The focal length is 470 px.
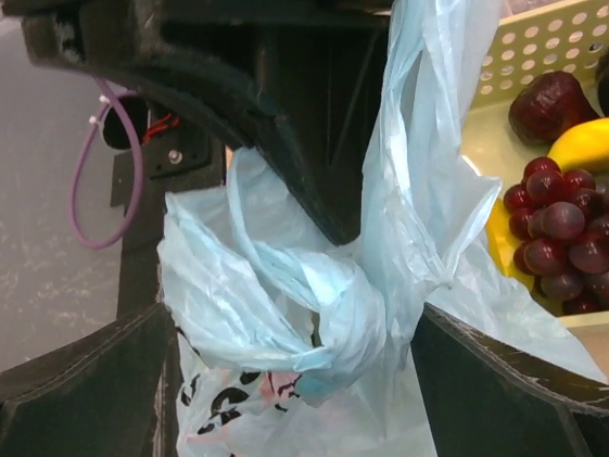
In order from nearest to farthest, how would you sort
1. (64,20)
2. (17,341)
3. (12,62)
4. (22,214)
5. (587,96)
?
(64,20)
(587,96)
(17,341)
(22,214)
(12,62)

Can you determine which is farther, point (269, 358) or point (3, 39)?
point (3, 39)

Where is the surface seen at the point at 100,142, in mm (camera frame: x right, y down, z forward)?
(-231, -97, 525)

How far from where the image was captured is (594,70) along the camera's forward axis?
359mm

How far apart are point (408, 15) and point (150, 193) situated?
15.91 inches

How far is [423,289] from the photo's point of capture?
0.389 ft

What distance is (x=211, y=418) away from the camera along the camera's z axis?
8.96 inches

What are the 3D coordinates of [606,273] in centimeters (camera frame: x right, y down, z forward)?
(15.7, 2.3, 24.6)

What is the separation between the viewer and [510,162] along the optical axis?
36.4 centimetres

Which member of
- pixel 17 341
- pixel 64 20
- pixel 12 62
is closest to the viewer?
pixel 64 20

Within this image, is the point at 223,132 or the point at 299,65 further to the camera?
the point at 223,132

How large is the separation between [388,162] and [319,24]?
0.036 m

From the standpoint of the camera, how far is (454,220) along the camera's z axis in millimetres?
124

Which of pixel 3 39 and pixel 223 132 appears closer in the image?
pixel 223 132

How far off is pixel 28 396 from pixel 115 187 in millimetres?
451

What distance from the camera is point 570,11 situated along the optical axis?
31.5cm

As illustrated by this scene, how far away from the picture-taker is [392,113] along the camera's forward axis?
11.0 centimetres

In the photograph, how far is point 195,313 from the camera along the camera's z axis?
0.114 meters

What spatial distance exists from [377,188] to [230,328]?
1.93 inches

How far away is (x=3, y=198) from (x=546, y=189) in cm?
56.3

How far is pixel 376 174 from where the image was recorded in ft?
0.383

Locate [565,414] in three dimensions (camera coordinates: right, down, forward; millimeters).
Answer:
(35, 25, 64)

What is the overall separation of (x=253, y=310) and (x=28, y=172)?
54.1 cm
